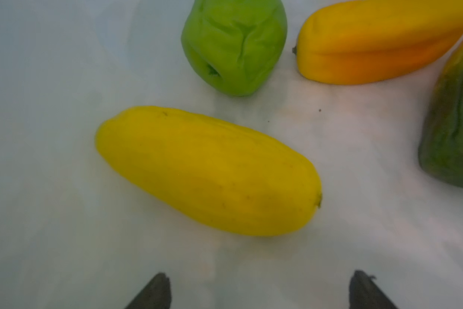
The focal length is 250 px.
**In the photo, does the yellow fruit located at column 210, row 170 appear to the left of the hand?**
Yes

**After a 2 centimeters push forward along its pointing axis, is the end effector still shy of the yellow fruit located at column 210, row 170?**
Yes

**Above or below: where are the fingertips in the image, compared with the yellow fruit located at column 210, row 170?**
Below

